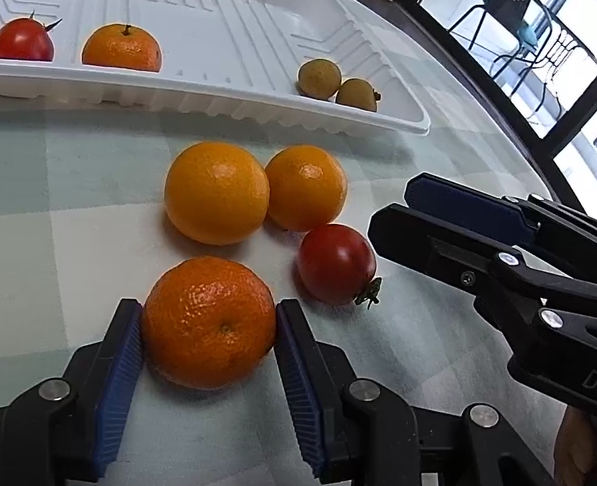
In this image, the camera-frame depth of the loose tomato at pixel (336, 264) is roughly 0.162 meters.
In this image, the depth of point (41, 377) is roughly 0.107 meters.
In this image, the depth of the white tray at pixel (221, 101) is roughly 0.189 meters.
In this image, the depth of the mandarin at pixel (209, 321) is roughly 0.102 meters.
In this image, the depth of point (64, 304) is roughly 0.123 meters.
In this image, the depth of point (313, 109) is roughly 0.201 meters.
